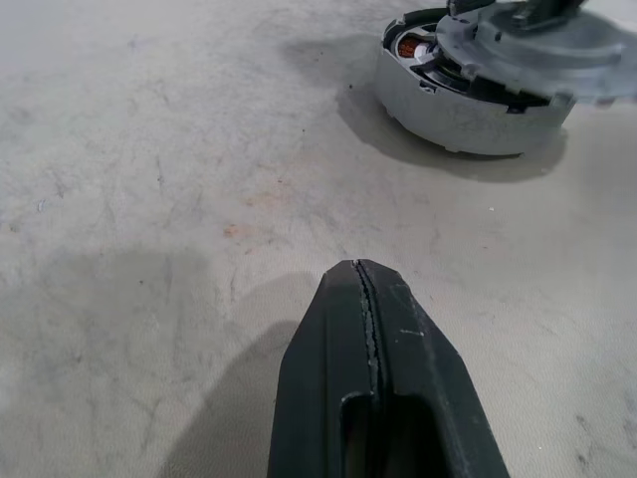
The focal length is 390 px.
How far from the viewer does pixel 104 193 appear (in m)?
0.13

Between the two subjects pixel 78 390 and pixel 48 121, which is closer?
pixel 78 390

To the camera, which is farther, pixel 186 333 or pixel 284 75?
pixel 284 75

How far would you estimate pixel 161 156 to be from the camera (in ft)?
0.46

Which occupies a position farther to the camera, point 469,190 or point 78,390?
point 469,190

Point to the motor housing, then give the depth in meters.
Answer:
[468, 114], 0.130 meters

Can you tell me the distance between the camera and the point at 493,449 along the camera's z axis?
0.176 ft

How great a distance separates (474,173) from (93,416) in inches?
5.44

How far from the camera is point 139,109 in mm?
157

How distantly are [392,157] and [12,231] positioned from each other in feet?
0.42

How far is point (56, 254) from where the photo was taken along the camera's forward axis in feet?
0.37

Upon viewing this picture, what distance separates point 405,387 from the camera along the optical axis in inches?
2.25

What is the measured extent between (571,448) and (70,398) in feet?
0.37

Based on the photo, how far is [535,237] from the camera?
0.13m

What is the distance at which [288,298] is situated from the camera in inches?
4.23

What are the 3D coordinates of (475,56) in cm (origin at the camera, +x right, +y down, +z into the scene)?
(5.5, -6.4, 13.6)

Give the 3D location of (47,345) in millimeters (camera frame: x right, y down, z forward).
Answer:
(-68, 27, 97)

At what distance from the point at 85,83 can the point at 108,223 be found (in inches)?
3.34
